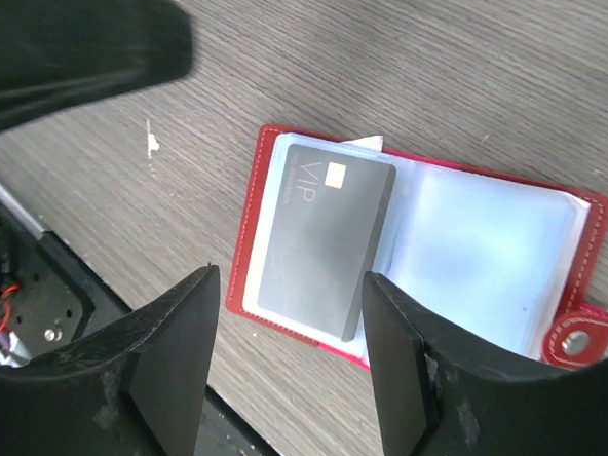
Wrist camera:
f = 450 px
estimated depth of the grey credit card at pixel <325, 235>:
213 millimetres
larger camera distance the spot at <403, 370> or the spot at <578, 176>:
the spot at <578, 176>
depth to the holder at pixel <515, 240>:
174 millimetres
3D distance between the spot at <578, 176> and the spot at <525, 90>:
40 millimetres
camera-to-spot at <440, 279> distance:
191 millimetres
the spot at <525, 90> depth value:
182 millimetres
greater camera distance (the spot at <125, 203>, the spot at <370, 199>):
the spot at <125, 203>
